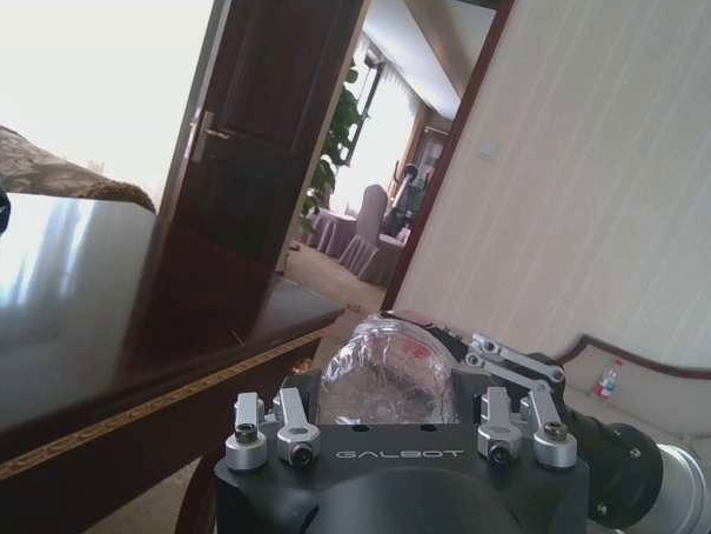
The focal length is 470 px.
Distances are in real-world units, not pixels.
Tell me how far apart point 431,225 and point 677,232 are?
45.19 inches

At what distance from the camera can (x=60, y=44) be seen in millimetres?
2063

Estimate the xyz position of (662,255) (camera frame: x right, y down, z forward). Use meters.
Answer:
(1.419, -0.052, 2.103)

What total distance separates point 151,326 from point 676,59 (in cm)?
245.8

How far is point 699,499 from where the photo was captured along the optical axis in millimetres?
280

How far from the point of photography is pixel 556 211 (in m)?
2.27

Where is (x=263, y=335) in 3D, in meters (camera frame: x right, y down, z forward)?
(-0.102, 0.076, 0.514)

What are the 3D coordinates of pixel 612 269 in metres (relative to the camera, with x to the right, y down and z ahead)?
(1.234, 0.013, 2.187)

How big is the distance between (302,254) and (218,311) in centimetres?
384.6

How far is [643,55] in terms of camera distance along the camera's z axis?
2.07 meters

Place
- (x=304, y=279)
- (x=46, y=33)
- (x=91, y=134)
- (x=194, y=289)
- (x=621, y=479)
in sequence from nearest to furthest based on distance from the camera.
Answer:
1. (x=621, y=479)
2. (x=194, y=289)
3. (x=46, y=33)
4. (x=91, y=134)
5. (x=304, y=279)

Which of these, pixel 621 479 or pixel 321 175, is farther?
pixel 321 175

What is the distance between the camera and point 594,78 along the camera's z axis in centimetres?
215.7

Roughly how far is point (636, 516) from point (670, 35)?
242.8 cm

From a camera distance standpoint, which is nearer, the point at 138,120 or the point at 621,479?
the point at 621,479

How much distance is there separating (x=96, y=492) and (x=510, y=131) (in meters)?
2.37

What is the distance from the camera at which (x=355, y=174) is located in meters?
4.97

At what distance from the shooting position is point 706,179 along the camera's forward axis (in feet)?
6.60

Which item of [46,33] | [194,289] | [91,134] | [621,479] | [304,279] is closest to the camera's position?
[621,479]

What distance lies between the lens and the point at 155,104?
84.56 inches

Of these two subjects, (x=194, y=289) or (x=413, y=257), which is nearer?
(x=194, y=289)

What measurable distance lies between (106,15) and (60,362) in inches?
94.03

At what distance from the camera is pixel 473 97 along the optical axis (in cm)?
237.9
